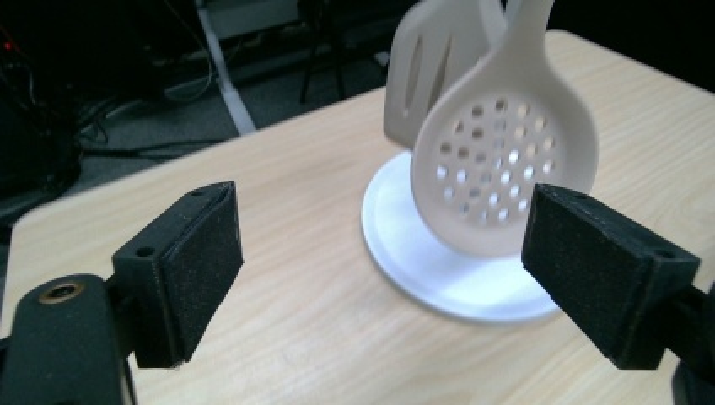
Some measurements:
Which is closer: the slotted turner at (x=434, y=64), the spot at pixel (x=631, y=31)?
slotted turner at (x=434, y=64)
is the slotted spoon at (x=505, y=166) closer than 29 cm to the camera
yes
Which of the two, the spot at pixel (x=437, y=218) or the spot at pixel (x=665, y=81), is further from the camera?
spot at pixel (x=665, y=81)
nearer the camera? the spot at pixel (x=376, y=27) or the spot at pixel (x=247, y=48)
spot at pixel (x=376, y=27)
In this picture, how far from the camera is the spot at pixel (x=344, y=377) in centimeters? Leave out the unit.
26.2
